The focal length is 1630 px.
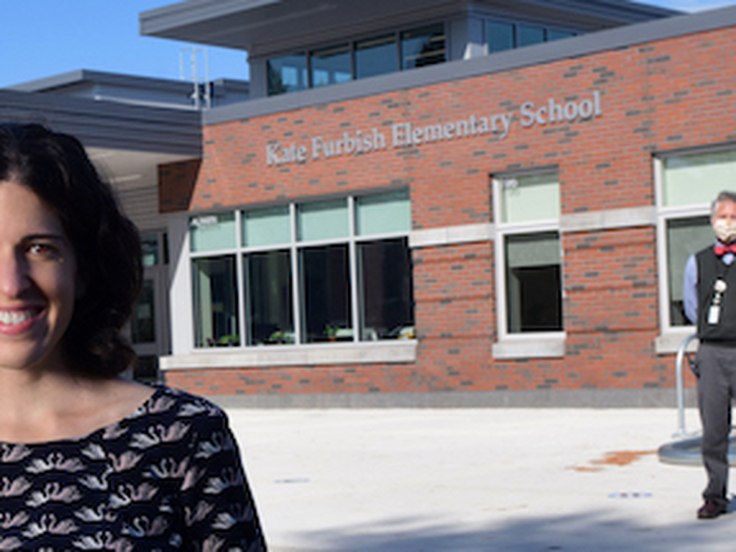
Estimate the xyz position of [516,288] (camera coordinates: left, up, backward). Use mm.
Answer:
(-2116, -197, -24185)

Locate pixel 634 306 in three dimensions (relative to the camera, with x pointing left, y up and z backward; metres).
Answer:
(-3.53, -0.43, -22.65)

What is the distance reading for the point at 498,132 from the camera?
950 inches

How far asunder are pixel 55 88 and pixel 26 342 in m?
39.0

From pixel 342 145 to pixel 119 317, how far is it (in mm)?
23829

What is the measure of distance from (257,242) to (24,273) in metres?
25.4

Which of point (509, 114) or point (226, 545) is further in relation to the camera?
point (509, 114)

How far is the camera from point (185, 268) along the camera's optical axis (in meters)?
28.7

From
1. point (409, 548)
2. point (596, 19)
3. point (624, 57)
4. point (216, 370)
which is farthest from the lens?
point (596, 19)

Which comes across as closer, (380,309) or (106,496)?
(106,496)

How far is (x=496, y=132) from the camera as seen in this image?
2415 cm

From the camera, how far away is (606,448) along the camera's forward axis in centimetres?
1662

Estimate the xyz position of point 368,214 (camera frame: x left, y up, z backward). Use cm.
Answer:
(2, 97, -2600)

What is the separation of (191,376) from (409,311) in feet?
16.9

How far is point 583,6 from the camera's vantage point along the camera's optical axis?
33.0 meters

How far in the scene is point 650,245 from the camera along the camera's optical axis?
22.6 m

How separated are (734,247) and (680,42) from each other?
1190 centimetres

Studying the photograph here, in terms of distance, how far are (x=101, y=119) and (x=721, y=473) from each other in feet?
56.3

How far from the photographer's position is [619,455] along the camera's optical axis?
51.4 ft

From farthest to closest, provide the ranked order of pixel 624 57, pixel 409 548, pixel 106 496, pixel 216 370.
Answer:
pixel 216 370 > pixel 624 57 > pixel 409 548 > pixel 106 496

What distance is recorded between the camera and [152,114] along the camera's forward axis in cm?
2723

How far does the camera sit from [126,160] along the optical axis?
91.8ft

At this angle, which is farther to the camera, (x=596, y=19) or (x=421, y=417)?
(x=596, y=19)
